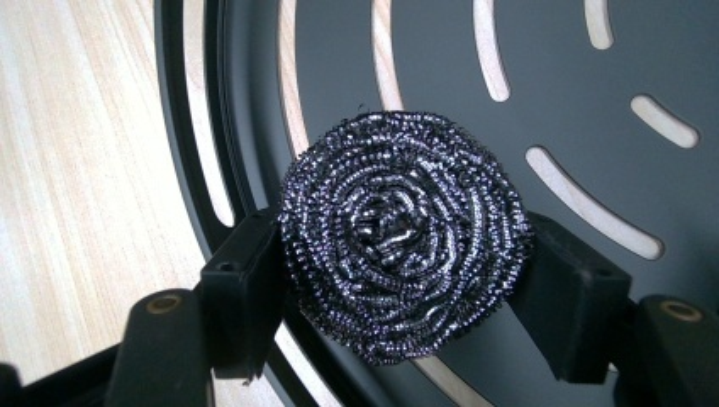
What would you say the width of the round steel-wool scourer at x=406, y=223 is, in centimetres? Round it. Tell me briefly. About 5 cm across.
